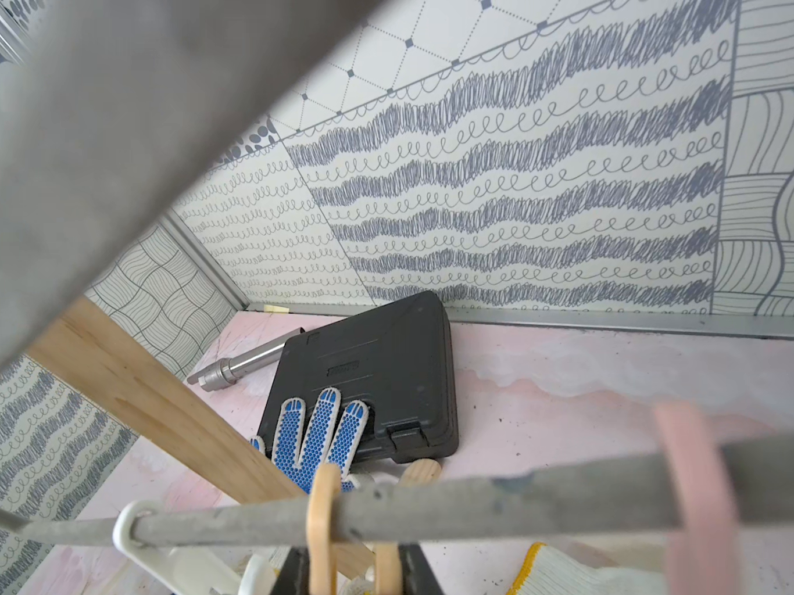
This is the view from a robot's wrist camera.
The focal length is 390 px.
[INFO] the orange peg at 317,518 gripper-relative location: Left: 6 mm; up: 28 mm; back: 12 mm
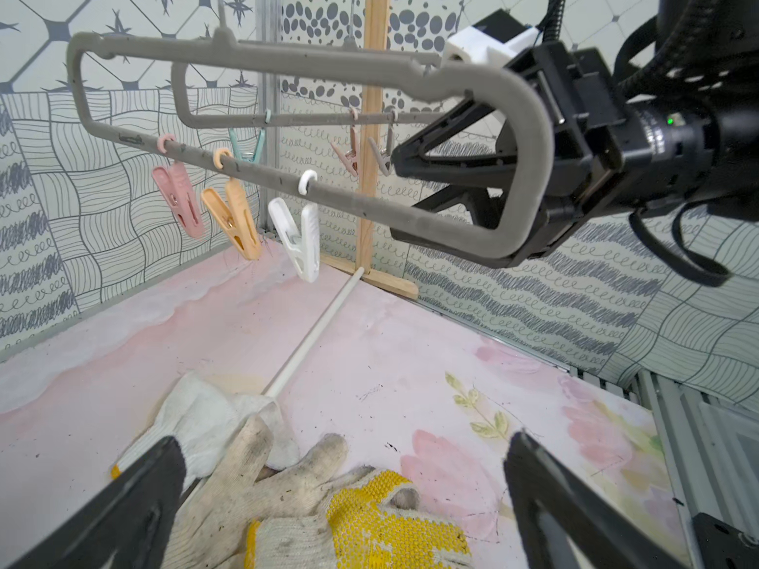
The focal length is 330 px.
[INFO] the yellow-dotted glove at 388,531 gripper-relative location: Right: 37 mm; down: 216 mm; forward: 88 mm
